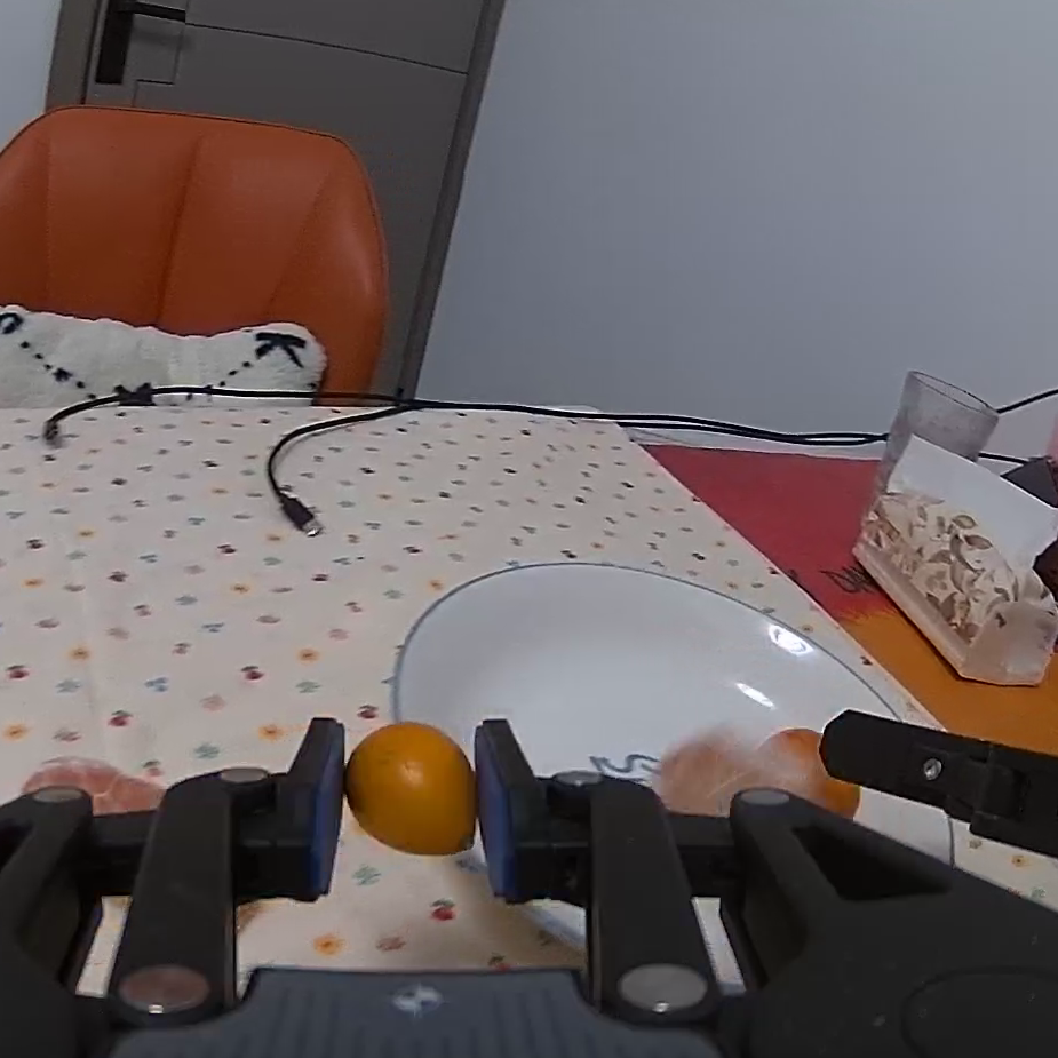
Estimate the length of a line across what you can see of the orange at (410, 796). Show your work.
True span ≈ 2.2 cm
Edges: (410, 723), (410, 852)
Span in the image = 852 − 723 = 129 px
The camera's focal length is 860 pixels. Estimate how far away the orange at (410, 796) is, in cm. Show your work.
Distance from the camera = focal length × true span / span in the image = 860 × 2.2 / 129 = 14.7 cm
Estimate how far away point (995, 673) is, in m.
0.411
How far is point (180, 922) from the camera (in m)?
0.070
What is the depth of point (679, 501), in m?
0.530
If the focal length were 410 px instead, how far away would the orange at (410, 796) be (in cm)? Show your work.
Distance from the camera = focal length × true span / span in the image = 410 × 2.2 / 129 = 7.0 cm
